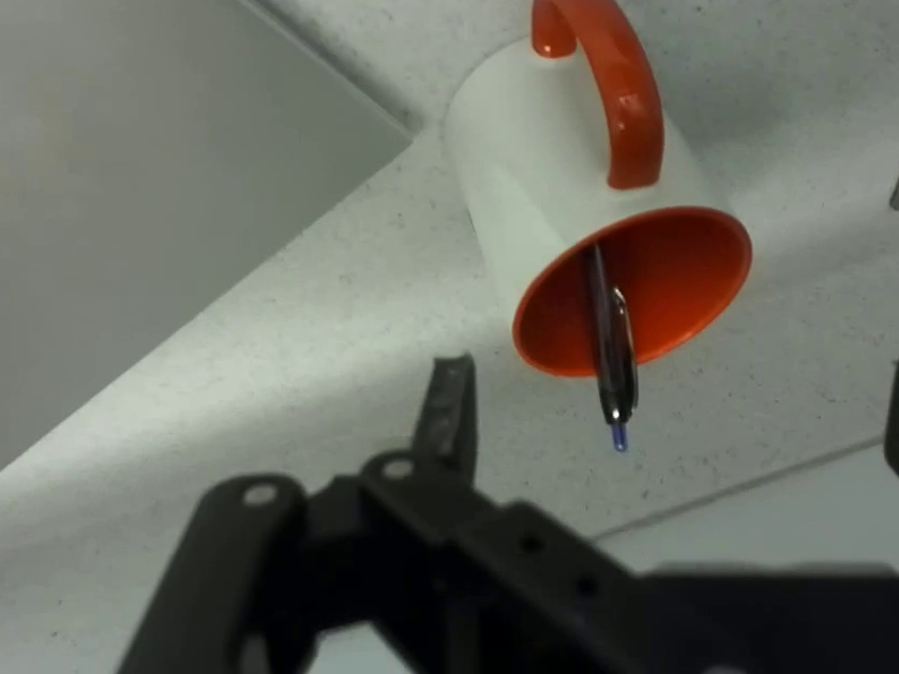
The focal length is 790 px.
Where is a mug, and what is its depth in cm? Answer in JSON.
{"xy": [534, 148], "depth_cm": 25.2}
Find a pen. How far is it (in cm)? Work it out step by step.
Pixel: (615, 363)
Endpoints: (605, 266), (624, 451)
Apparent span = √((624 − 605)² + (451 − 266)²) = 186 px
Actual span ≈ 6.6 cm
Depth = focal length × actual span ÷ apparent span = 790 × 6.6 ÷ 186 = 28.0 cm
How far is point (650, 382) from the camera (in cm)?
44.7
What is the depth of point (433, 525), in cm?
10.1
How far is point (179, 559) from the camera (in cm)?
9.6
